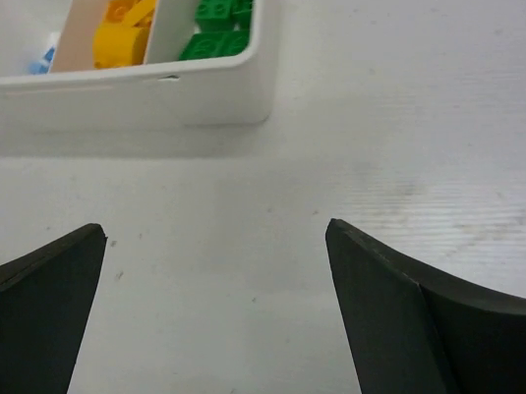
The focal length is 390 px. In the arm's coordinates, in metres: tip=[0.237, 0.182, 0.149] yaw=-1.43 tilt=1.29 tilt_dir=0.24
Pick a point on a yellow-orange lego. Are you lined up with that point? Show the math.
Yellow-orange lego: pixel (120, 45)
Where the gripper would land, going straight down: (283, 279)
Offset right in the picture ≈ -0.088 m
Offset up in the picture ≈ 0.152 m
Picture right, in the arm's axes = (cos(yaw), sin(yaw)) = (cos(-1.43), sin(-1.43)) = (0.140, -0.990)
Picture up, in the arm's axes = (-sin(yaw), cos(yaw)) = (0.990, 0.140)
Move = offset right * picture right + offset up * picture up = -0.088 * (0.140, -0.990) + 0.152 * (0.990, 0.140) = (0.138, 0.108) m
Goal = tip + move = (0.237, 0.182) + (0.138, 0.108) = (0.375, 0.290) m
Distance to move = sqrt(0.138^2 + 0.108^2) = 0.175 m
Lined up (within 0.02 m)? 0.175 >= 0.02, so no
